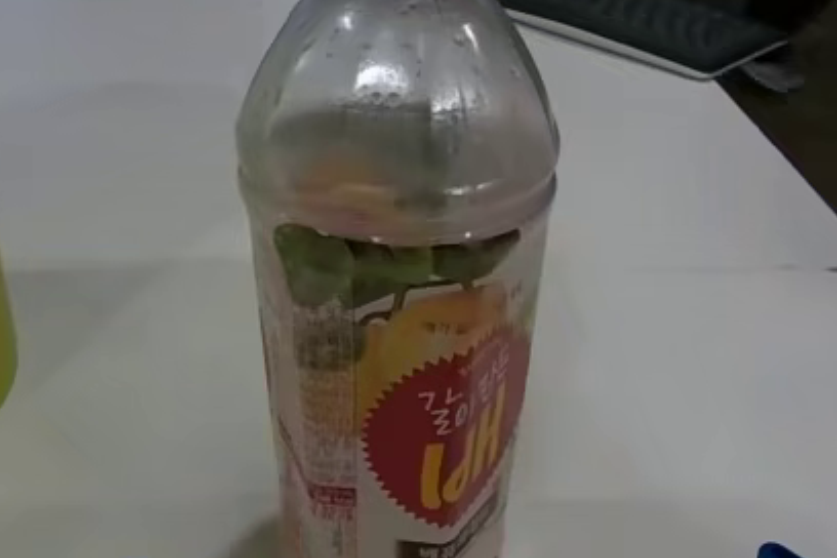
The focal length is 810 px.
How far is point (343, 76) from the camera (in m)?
0.143
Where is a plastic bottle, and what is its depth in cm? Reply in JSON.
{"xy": [399, 167], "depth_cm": 14.6}
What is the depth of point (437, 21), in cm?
14.3
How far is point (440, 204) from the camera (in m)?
0.149
